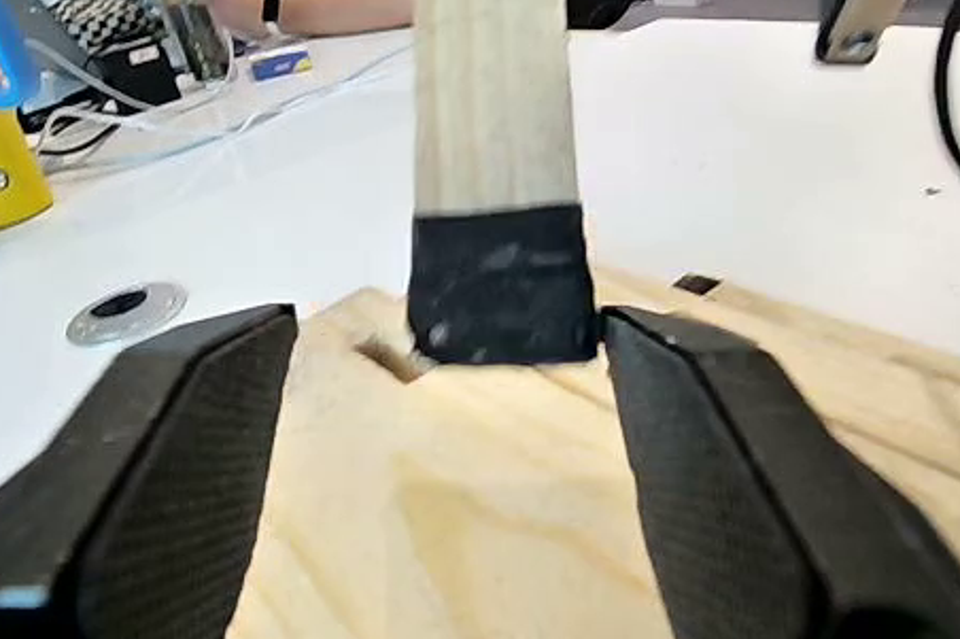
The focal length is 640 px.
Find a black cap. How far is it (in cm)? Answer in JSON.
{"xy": [498, 281], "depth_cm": 10.9}
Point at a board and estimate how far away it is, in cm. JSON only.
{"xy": [447, 574], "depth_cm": 15.2}
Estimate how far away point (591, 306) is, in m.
0.107
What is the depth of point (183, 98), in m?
0.758
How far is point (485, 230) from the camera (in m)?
0.111
